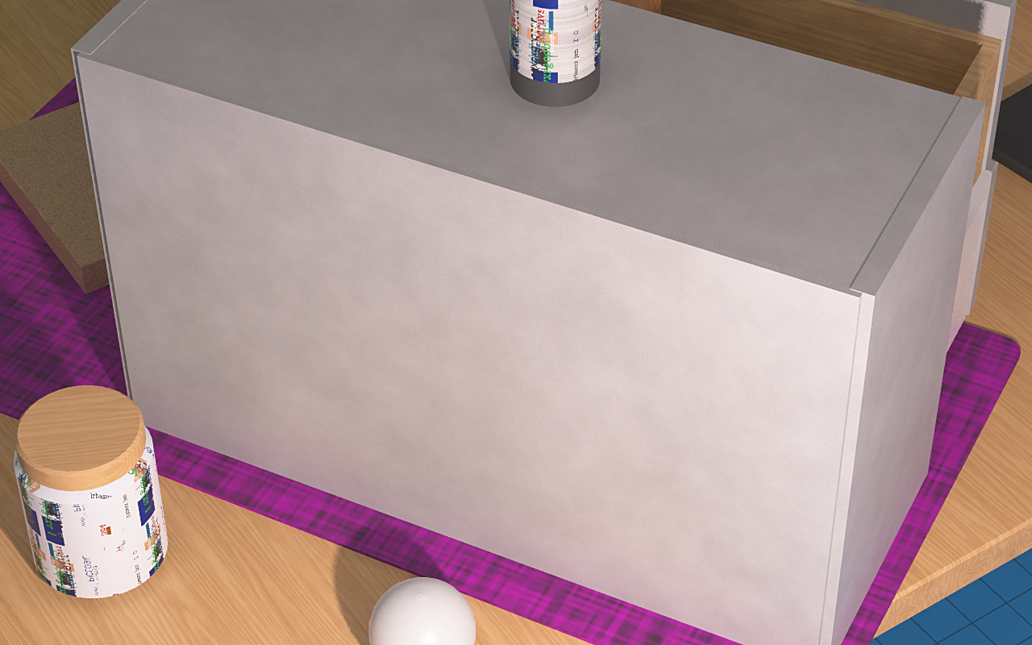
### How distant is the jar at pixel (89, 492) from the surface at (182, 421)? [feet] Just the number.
0.5

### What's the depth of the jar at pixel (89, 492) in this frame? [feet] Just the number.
4.2

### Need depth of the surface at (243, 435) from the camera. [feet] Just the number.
4.5

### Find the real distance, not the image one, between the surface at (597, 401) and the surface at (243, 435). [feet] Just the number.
0.8

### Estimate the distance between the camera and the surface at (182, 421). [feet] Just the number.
4.6

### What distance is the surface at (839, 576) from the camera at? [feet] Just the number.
4.0

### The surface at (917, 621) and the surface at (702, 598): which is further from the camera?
surface at (917, 621)

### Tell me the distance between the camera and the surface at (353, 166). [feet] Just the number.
3.9

